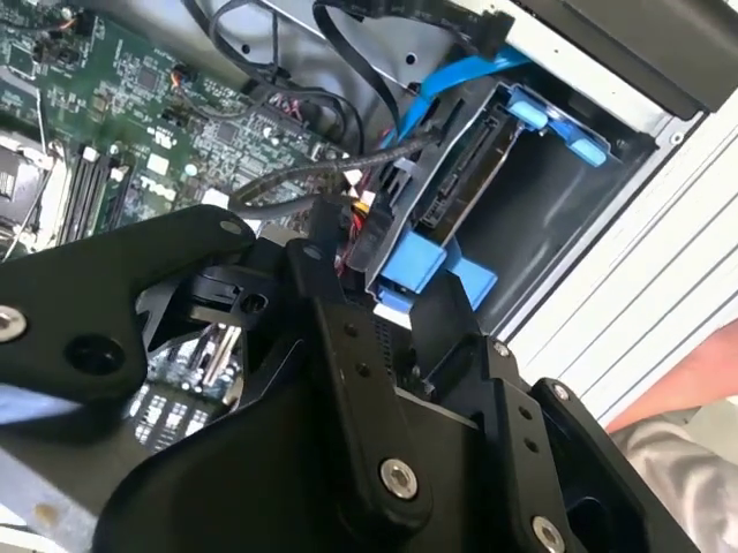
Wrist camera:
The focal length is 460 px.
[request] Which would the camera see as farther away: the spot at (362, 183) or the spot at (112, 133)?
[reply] The spot at (112, 133)
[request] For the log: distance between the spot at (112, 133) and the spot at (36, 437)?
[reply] 318 mm
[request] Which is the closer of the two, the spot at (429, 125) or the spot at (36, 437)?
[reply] The spot at (36, 437)
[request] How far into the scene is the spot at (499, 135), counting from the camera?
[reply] 194 mm
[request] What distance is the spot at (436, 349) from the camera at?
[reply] 132 mm
